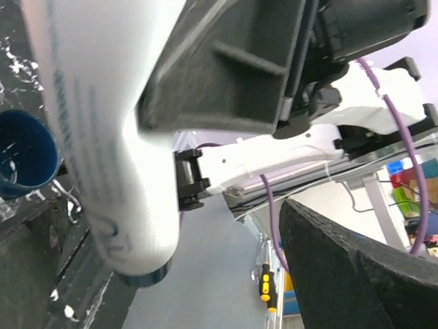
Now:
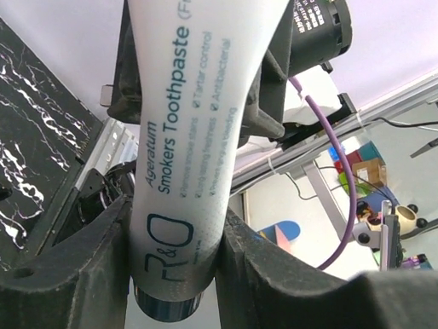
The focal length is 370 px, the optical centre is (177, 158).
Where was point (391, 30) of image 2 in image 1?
out of view
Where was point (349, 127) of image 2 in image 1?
[421, 142]
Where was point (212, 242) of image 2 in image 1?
moved
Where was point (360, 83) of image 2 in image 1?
out of view
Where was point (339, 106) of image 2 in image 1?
[423, 116]
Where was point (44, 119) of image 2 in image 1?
hidden
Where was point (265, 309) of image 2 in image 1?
on the gripper
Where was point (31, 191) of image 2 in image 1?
hidden
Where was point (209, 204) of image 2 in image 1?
moved
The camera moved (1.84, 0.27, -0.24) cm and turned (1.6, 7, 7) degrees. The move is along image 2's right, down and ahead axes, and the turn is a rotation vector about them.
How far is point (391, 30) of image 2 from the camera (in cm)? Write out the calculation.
Match in image 1: out of view, so can't triangulate
Estimated depth ≈ 67.5 cm
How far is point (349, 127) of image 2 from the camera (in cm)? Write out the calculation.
Match in image 1: (421, 142)
Lens distortion: small
With the camera's turn undone = (421, 142) rotated by (-1.6, -7, -7) degrees = (358, 128)
Disparity in x = 358 − 349 = 9 px, too small to triangulate
Estimated depth ≈ 73.0 cm
